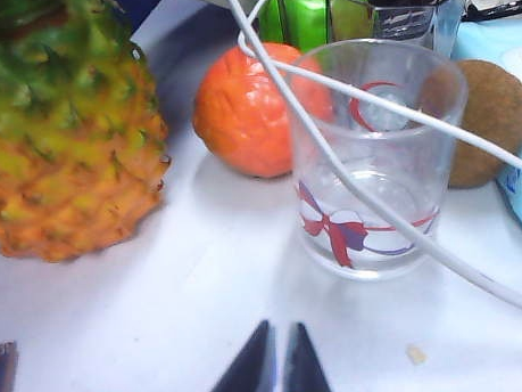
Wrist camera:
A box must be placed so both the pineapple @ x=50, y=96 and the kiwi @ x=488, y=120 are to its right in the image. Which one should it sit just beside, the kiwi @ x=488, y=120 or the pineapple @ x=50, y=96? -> the pineapple
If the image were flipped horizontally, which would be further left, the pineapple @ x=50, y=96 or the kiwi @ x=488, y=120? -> the kiwi
